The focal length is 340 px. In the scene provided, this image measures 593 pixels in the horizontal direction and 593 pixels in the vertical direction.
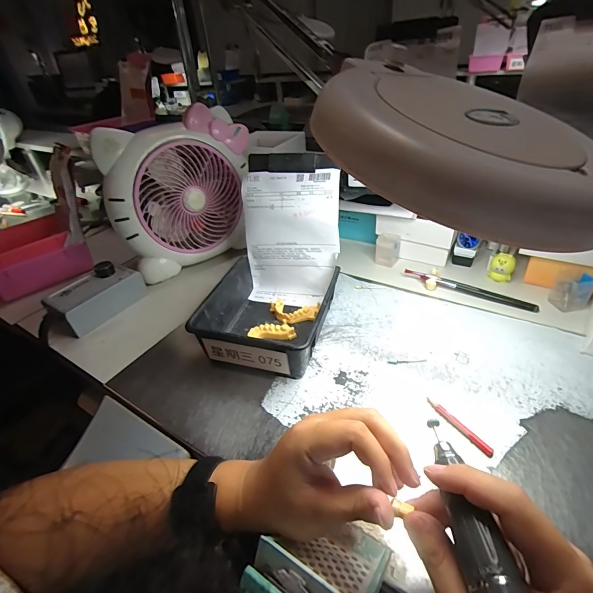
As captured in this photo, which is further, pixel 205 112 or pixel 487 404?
pixel 205 112

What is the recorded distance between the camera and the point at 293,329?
475 mm

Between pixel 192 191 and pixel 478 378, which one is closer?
pixel 478 378

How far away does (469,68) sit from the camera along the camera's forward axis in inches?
69.60

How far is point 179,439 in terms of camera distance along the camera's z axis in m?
0.371

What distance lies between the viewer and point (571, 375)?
0.395 metres

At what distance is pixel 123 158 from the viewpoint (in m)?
0.532

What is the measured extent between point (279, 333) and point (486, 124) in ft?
1.093

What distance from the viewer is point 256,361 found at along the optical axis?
1.384ft

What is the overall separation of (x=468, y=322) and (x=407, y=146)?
0.359 metres

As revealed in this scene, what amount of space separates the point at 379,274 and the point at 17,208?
98.8cm

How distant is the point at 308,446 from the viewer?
23.7cm

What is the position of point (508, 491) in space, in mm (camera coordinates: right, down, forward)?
(109, 100, 175)

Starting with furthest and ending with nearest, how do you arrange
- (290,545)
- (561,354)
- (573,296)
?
(573,296) > (561,354) > (290,545)

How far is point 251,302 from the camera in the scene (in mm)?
556

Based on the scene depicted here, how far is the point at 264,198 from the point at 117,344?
1.123 feet

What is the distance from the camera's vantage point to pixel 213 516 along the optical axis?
0.258m

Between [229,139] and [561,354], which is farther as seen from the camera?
[229,139]

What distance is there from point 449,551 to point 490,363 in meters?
0.278

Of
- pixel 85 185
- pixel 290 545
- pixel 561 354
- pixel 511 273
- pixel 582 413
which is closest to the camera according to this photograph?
pixel 290 545

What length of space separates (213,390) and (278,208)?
26.8 cm

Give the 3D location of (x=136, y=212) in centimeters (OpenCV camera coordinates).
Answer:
(-26.0, -13.6, 55.4)

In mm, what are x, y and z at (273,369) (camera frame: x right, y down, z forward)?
(-28, 89, 420)
